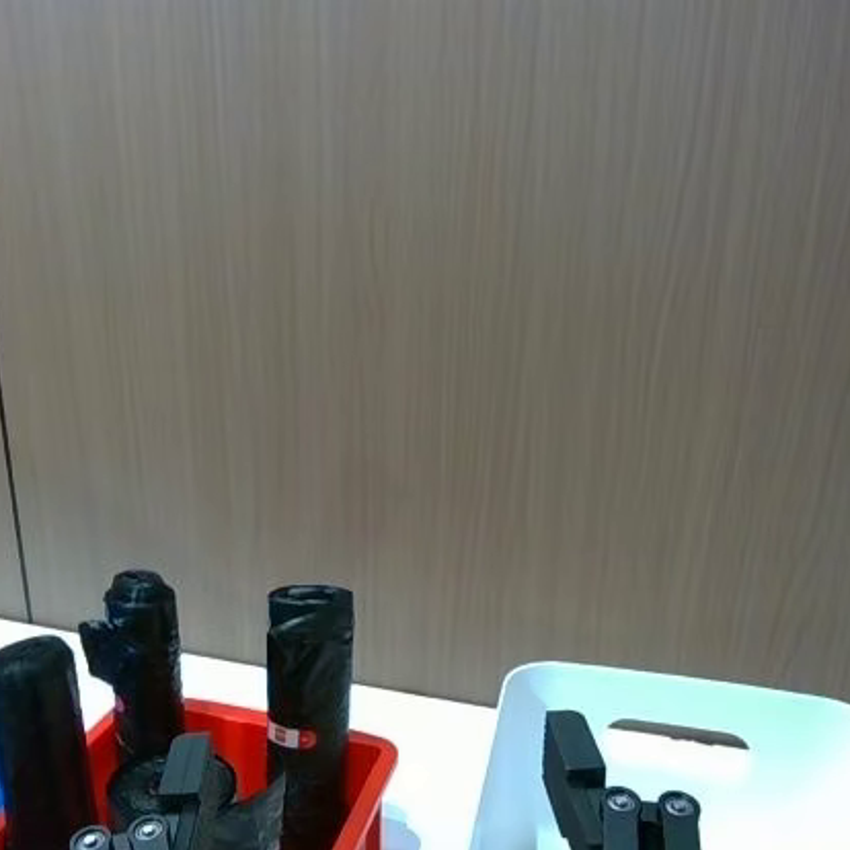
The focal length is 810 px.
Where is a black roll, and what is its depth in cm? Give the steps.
Position in the image: (308, 645)
Edge pixels: (269, 733), (345, 733)
Size in pixels = 345 - 269 = 76 px
True size ≈ 4.1 cm
Depth = focal length × true size / size in pixels = 810 × 4.1 / 76 = 43.7 cm
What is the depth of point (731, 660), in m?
0.559
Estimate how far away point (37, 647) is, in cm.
36.6
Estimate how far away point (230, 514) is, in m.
0.649
